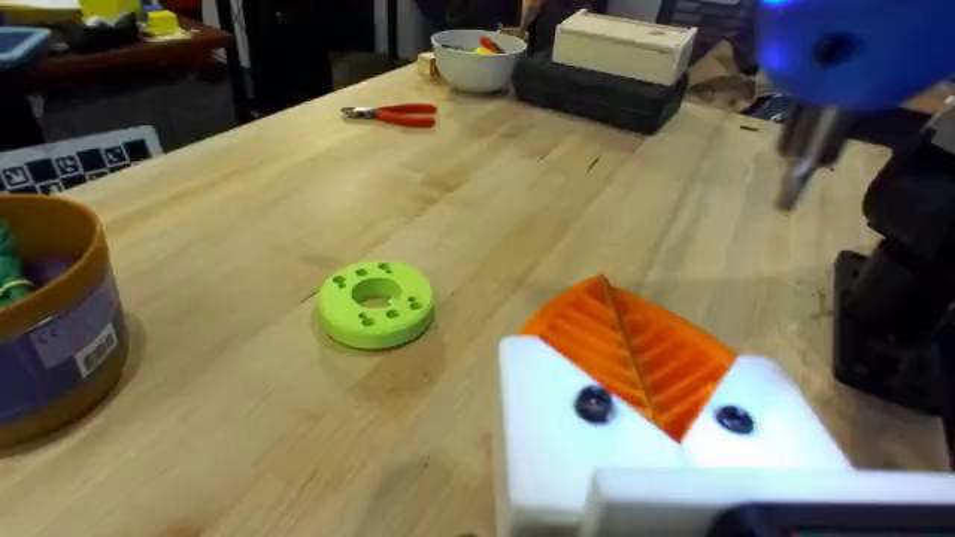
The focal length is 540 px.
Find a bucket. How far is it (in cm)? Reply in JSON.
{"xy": [54, 328], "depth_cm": 28.9}
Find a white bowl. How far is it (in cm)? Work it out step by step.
Pixel: (478, 55)
Endpoints: (436, 61), (517, 61)
Size in pixels = 517 − 436 = 81 px
True size ≈ 12.5 cm
Depth = focal length × true size ÷ size in pixels = 540 × 12.5 ÷ 81 = 83.3 cm
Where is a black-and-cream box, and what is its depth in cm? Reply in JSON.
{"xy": [612, 67], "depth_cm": 79.3}
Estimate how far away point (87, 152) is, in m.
1.357
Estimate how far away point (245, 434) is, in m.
0.333
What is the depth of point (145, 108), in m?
3.096
